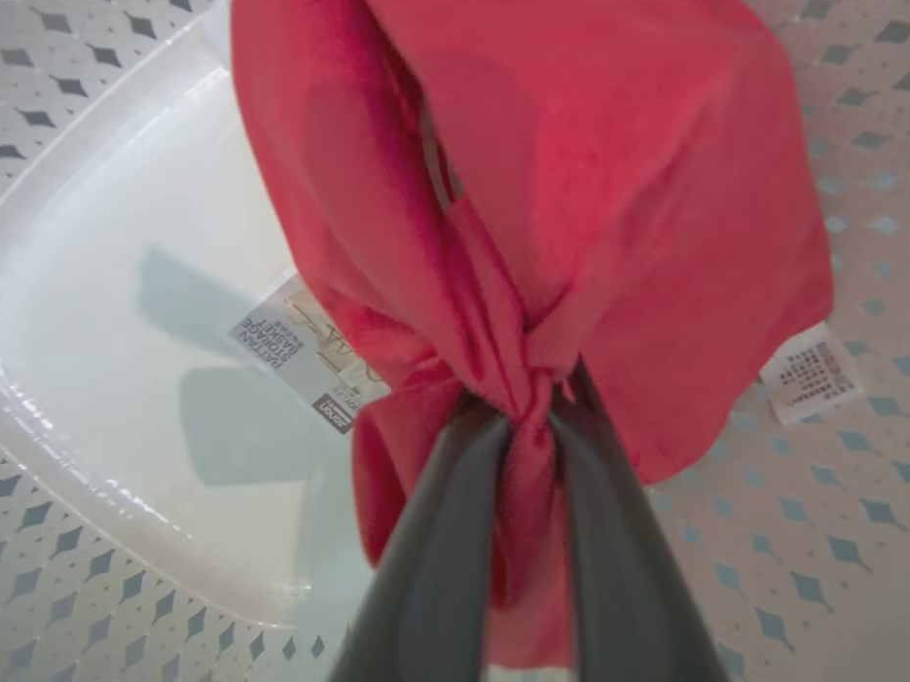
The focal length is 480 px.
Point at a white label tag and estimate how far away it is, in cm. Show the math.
Position in the image: (812, 381)
Edges: (793, 337), (823, 410)
Size in the image = sqrt((823 - 793)^2 + (410 - 337)^2) = 79 px
Physical size: about 2.8 cm
Distance from the camera = focal length * physical size / size in the image = 480 * 2.8 / 79 = 17.0 cm
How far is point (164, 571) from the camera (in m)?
0.157
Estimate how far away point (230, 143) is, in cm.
15.4
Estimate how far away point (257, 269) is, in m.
0.171
